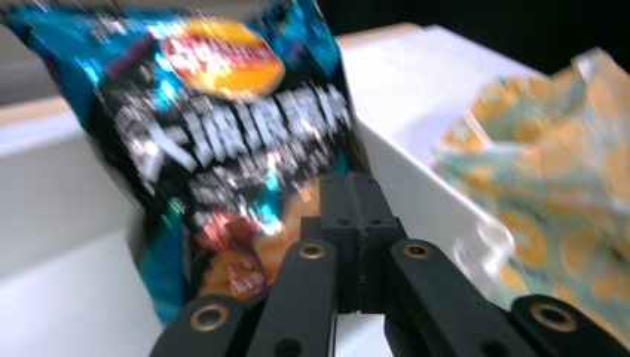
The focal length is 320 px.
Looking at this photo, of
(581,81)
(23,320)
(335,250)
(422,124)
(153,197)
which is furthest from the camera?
(422,124)

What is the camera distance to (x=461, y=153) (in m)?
0.27

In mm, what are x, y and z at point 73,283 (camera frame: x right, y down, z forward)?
(-154, 67, 204)

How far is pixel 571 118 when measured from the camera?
0.23m

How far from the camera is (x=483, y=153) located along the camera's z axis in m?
0.26

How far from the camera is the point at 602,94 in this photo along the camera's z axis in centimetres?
22.8

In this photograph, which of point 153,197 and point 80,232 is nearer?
point 153,197

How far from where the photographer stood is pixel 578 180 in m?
0.22

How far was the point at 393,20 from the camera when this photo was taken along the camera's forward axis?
4.963 feet

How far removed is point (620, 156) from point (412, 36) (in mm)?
447

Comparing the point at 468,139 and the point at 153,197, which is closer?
the point at 153,197

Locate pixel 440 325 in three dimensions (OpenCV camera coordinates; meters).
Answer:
(0.020, 0.023, 0.051)

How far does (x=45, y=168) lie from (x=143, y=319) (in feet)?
0.35

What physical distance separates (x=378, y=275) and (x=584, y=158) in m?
0.22

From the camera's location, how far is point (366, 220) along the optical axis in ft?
0.27

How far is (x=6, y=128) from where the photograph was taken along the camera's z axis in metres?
0.29

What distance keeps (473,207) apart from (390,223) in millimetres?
125
